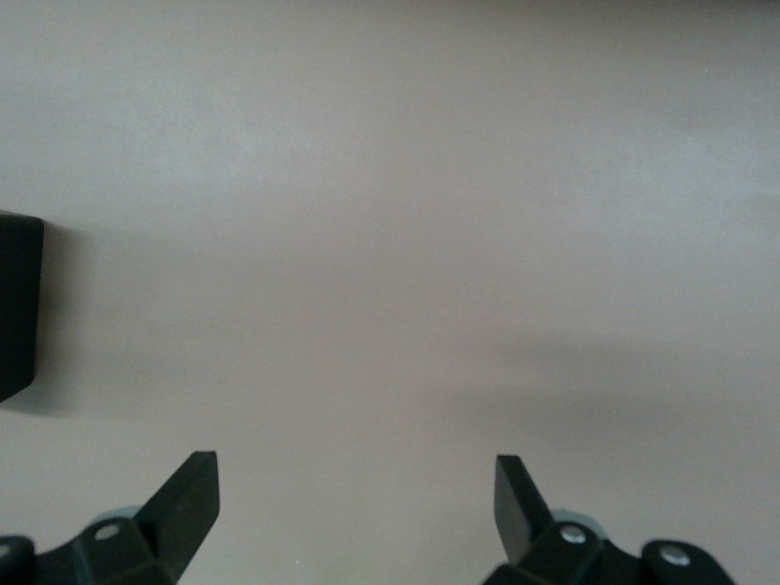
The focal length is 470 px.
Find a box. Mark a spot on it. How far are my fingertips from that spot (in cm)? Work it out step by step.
Where the fingertips would meet: pixel (362, 466), depth ≈ 16.4 cm
Box: pixel (16, 305), depth ≈ 54.8 cm
Forward = object depth − fingertip depth = 54.8 − 16.4 = 38.4 cm
Right of the fingertips ≈ -43.1 cm
Down from the fingertips ≈ -4.7 cm
Straight-line distance = √(forward² + right² + down²) = √(38.4² + (-43.1)² + (-4.7)²) = 57.9 cm
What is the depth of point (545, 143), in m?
0.559
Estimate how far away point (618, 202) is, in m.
0.569
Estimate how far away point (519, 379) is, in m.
0.603
